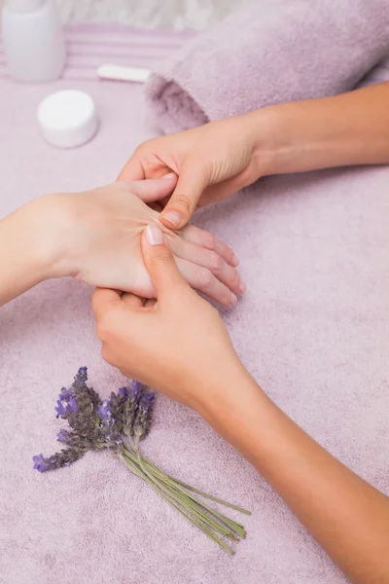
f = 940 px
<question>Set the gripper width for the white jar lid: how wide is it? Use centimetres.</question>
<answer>5 cm</answer>
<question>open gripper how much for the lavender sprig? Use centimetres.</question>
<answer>9 cm</answer>
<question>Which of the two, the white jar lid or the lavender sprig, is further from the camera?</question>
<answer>The white jar lid</answer>
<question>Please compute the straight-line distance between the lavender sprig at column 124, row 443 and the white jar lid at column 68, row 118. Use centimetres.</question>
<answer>31 cm</answer>
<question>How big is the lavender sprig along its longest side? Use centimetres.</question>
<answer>16 cm</answer>
